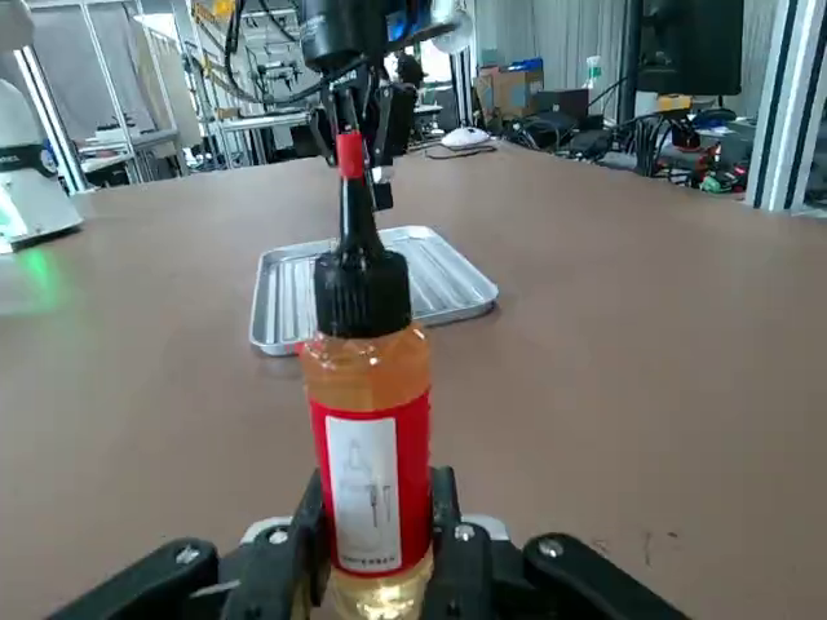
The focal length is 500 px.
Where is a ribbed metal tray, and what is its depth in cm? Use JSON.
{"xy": [449, 289], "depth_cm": 43.5}
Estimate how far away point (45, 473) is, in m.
0.275
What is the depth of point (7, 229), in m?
0.781
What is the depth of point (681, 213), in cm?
58.2
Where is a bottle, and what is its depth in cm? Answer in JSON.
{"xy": [366, 368], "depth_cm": 10.7}
